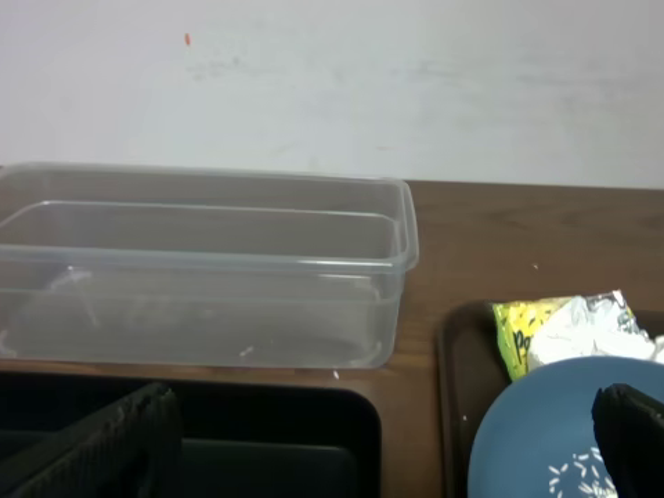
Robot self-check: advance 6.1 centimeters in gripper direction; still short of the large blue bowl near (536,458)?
yes
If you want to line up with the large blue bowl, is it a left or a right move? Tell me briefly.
Right!
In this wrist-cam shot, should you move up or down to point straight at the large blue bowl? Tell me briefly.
Should be down.
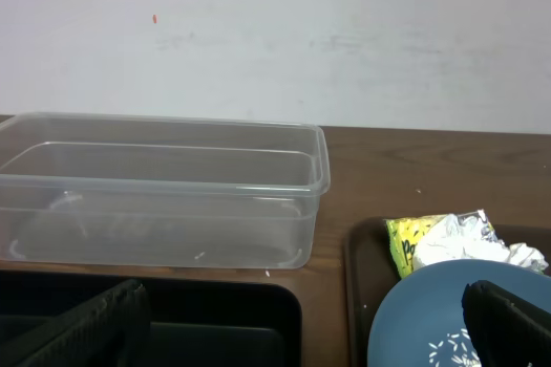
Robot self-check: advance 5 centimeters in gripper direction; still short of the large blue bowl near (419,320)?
yes
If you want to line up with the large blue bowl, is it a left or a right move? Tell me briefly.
Right!
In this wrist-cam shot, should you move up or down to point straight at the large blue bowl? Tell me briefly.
Should be down.
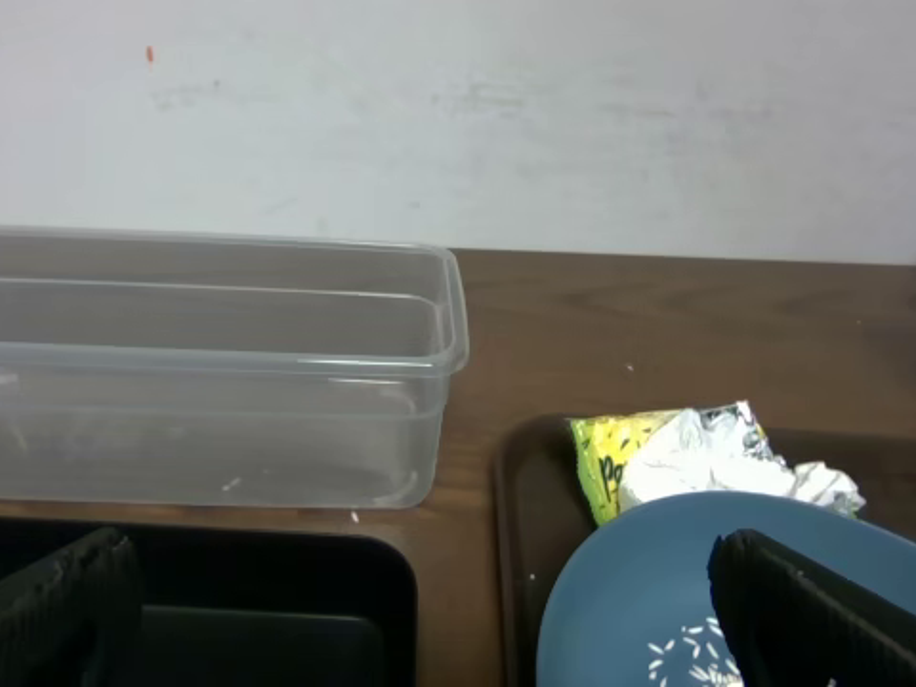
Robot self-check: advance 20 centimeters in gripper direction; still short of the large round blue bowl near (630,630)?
no
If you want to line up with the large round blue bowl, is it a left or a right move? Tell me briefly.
Right!
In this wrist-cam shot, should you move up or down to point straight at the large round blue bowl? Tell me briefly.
Should be down.
